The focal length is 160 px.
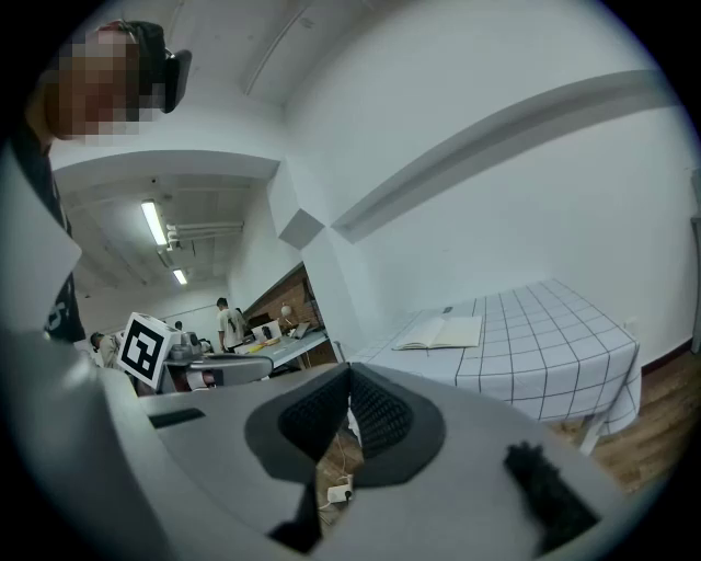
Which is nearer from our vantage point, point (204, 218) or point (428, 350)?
point (428, 350)

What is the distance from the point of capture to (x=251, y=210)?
2.203 m

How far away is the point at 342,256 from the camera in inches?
42.27

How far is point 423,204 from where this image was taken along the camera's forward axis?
799 millimetres

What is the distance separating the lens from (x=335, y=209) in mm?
1011

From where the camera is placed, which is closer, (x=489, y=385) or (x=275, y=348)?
(x=489, y=385)

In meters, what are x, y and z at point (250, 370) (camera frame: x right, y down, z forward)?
(-0.132, 0.118, 0.178)

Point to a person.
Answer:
(227, 321)

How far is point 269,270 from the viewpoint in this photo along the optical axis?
2003 mm

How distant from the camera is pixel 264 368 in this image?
191mm

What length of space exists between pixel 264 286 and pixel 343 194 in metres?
1.913

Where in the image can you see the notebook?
(443,333)

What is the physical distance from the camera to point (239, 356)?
0.193 m

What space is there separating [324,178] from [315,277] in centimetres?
71.9

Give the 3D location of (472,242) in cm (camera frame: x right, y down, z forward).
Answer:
(57.4, -17.7, 68.3)

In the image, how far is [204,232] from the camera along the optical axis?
2.493 m

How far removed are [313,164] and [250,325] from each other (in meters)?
1.968

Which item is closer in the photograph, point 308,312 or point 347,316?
point 347,316

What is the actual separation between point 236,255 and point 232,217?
0.995 metres
